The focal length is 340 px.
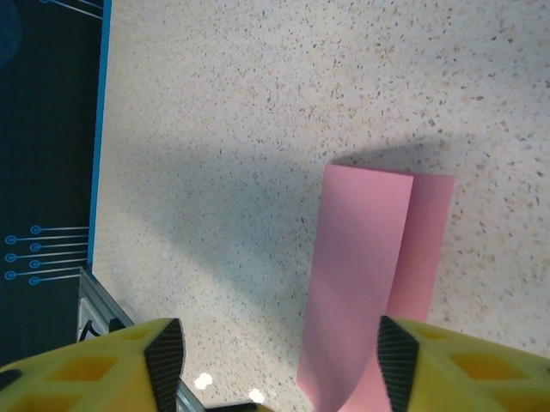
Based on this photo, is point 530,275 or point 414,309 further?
point 414,309

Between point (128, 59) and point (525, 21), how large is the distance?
1.791ft

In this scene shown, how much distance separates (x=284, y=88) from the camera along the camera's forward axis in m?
0.299

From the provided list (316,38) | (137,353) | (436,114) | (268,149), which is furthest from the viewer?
(268,149)

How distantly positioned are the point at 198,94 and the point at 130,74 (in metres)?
0.219

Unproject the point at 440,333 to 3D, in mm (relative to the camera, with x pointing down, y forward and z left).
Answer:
(29, 78, -38)

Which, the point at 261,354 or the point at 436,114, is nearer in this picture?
the point at 436,114

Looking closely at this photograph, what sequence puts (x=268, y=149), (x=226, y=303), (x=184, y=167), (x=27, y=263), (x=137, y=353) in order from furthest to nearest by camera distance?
(x=27, y=263) > (x=184, y=167) > (x=226, y=303) > (x=268, y=149) > (x=137, y=353)

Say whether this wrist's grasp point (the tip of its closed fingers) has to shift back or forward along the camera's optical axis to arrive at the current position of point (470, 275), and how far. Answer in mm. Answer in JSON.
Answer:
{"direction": "forward", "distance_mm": 102}

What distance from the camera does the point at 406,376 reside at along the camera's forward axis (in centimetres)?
7.5

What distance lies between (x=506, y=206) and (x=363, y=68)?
0.134m

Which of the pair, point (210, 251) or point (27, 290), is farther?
point (27, 290)

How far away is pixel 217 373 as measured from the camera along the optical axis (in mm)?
375

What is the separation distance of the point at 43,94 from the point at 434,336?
2.520 feet

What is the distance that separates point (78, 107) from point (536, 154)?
75.0 cm

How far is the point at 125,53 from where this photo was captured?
0.557m

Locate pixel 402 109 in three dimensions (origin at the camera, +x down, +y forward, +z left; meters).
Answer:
(-0.066, 0.222, -0.084)

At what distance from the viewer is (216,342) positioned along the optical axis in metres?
0.377

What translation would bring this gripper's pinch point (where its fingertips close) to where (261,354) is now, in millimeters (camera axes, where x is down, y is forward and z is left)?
(105, 230, 15)

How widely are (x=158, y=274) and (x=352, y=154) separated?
0.344m

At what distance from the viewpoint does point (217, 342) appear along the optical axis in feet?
1.228

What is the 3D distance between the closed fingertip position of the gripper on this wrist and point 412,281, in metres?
0.150

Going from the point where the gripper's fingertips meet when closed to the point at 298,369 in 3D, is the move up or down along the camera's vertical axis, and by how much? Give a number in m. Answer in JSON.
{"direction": "down", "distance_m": 0.102}

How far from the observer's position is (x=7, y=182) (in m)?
0.622

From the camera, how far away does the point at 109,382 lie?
6.0 cm

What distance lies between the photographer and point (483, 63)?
0.618 ft

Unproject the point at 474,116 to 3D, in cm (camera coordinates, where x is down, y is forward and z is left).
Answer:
(-5.4, 19.2, -11.4)
